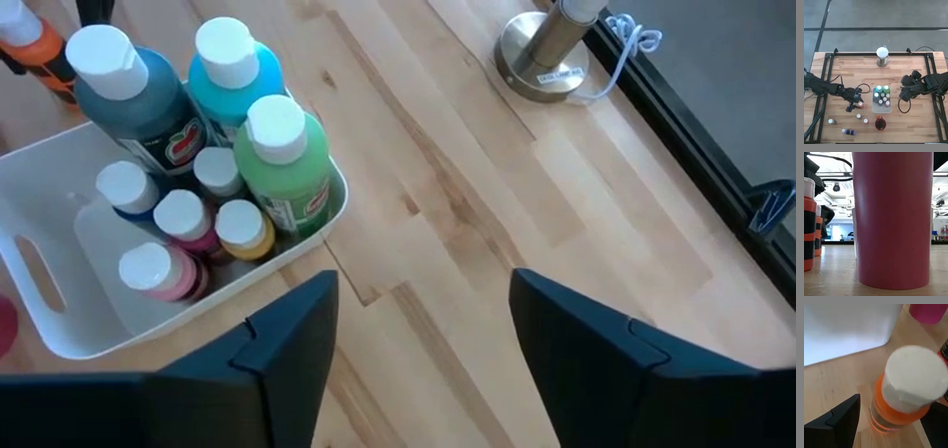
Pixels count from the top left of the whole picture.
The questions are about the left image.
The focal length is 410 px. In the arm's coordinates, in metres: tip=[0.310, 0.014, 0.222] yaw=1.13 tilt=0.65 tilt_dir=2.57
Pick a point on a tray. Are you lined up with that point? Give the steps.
Tray: at (75, 312)
Going straight down, the gripper lands at: (381, 323)
Offset right in the image ~ -0.201 m
Offset up in the image ~ 0.001 m
Image right, in the arm's axes = (cos(yaw), sin(yaw)) = (cos(1.13), sin(1.13)) = (0.427, 0.904)
Image up, in the arm's axes = (-sin(yaw), cos(yaw)) = (-0.904, 0.427)
Move = offset right * image right + offset up * image up = -0.201 * (0.427, 0.904) + 0.001 * (-0.904, 0.427) = (-0.087, -0.181) m
New position = tip + move = (0.310, 0.014) + (-0.087, -0.181) = (0.223, -0.167) m
Distance to move = sqrt((-0.087)**2 + (-0.181)**2) = 0.201 m
Lined up (within 0.02 m)? 0.201 >= 0.02, so no
